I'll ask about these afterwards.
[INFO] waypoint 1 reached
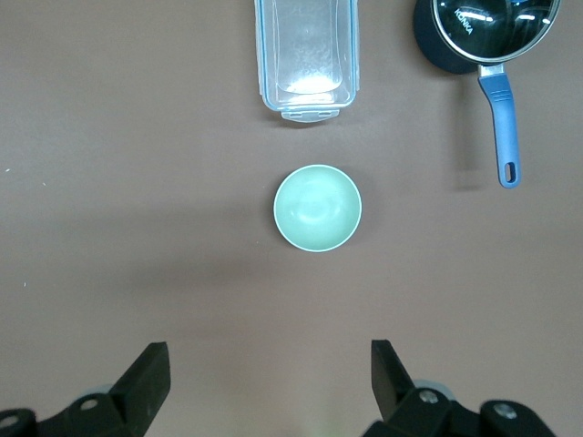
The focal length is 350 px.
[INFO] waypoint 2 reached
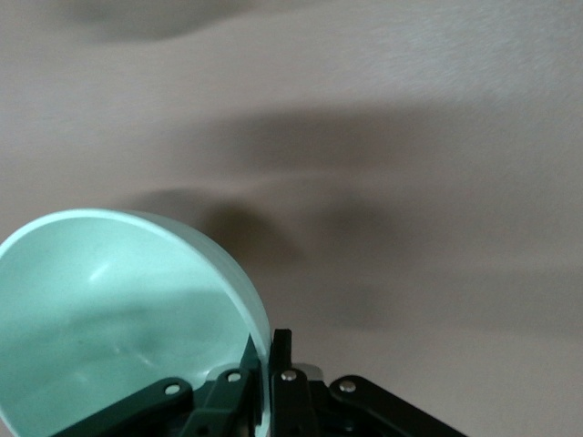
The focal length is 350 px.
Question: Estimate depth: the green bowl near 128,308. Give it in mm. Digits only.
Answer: 189

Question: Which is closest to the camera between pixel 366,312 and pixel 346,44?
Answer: pixel 346,44

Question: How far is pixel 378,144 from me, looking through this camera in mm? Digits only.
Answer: 169

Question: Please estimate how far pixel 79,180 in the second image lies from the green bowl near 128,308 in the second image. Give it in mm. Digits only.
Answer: 90

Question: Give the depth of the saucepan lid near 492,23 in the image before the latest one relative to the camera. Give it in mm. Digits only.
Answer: 482

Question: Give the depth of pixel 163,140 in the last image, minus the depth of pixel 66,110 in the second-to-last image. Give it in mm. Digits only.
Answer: -355

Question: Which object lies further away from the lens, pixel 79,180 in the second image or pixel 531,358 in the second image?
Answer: pixel 79,180 in the second image

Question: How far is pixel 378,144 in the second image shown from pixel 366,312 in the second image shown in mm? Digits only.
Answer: 92

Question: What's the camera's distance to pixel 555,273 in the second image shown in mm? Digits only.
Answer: 166

